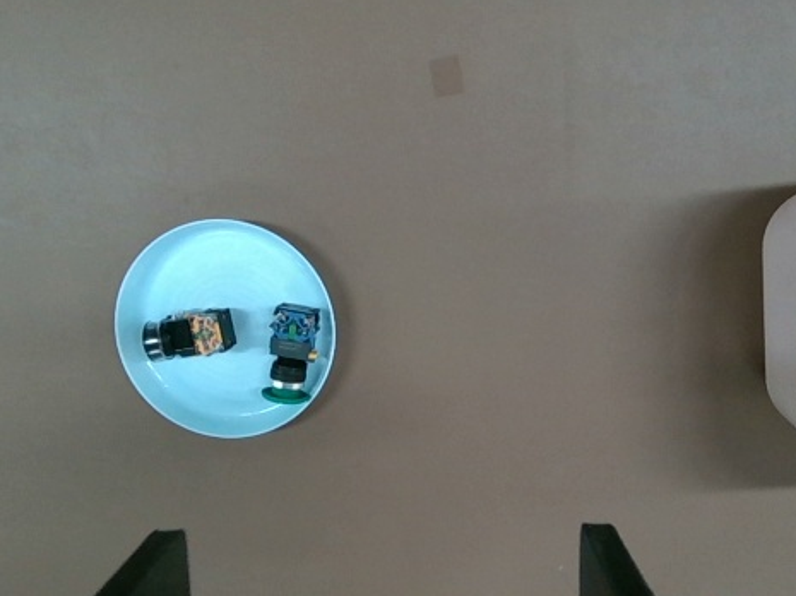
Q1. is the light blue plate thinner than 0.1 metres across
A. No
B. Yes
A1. A

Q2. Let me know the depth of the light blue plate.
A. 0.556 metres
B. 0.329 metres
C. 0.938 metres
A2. A

